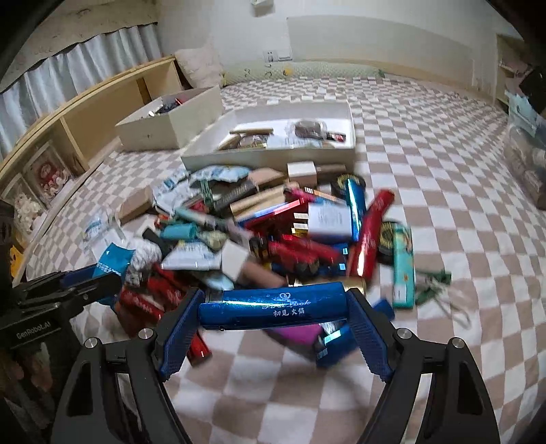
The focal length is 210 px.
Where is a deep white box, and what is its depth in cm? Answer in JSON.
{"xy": [171, 130], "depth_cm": 46.7}
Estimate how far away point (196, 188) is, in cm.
30.8
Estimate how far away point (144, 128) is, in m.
0.480
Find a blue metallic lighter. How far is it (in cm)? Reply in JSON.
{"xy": [319, 302], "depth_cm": 10.4}
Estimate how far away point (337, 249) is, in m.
0.200
